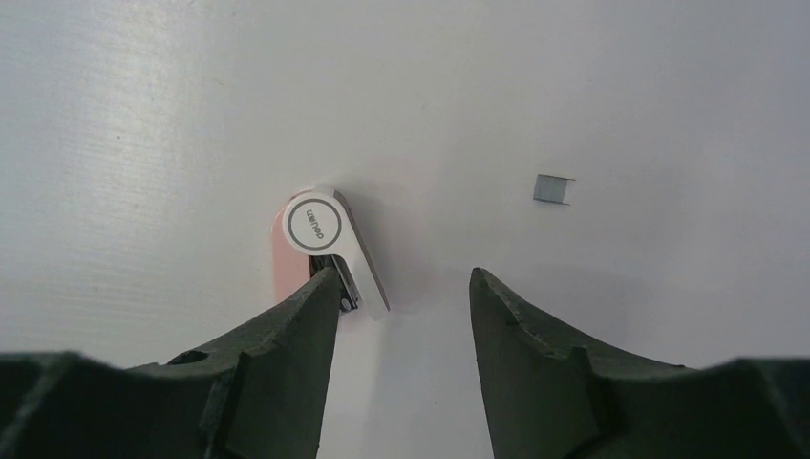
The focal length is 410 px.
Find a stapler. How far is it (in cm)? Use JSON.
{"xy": [316, 241], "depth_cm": 16.3}
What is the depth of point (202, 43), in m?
0.17
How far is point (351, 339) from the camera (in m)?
0.20
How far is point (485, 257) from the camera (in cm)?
20.5
